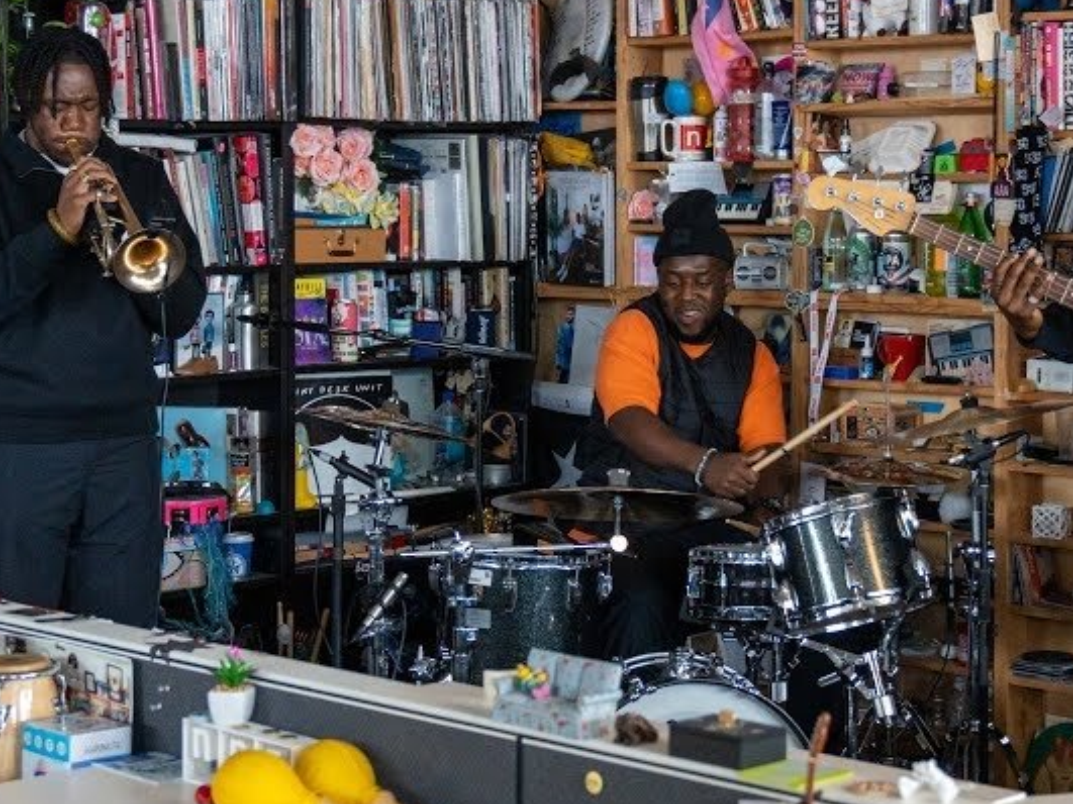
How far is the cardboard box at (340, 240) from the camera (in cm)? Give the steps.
Edges: (293, 243), (387, 243)
True size ~ 25.1 cm
Size in the image = 387 - 293 = 94 px
Focal length ~ 2490 px
Distance = focal length * true size / size in the image = 2490 * 25.1 / 94 = 664.9 cm
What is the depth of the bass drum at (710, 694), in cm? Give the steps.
Edges: (617, 707), (805, 736)
True size ~ 33.1 cm
Size in the image = sqrt((805 - 617)**2 + (736 - 707)**2) = 190 px
Distance = focal length * true size / size in the image = 2490 * 33.1 / 190 = 433.8 cm
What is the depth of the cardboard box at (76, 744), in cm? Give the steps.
Edges: (22, 748), (132, 733)
True size ~ 14.7 cm
Size in the image = sqrt((132 - 22)**2 + (748 - 733)**2) = 111 px
Distance = focal length * true size / size in the image = 2490 * 14.7 / 111 = 329.8 cm
